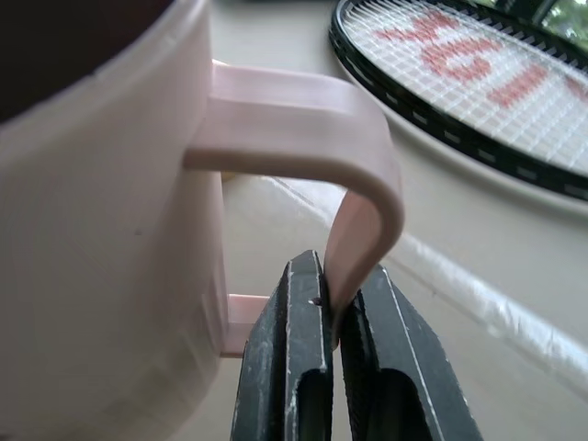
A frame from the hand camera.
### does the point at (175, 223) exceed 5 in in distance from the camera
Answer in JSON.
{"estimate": false}

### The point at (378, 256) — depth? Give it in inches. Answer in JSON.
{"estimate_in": 2.5}

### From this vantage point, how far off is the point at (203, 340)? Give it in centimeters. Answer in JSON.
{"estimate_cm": 9.1}

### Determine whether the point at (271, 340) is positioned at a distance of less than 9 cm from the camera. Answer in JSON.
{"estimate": true}

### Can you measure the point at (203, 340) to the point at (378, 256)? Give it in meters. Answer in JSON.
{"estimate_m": 0.053}

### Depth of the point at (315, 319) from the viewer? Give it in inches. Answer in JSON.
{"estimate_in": 2.6}

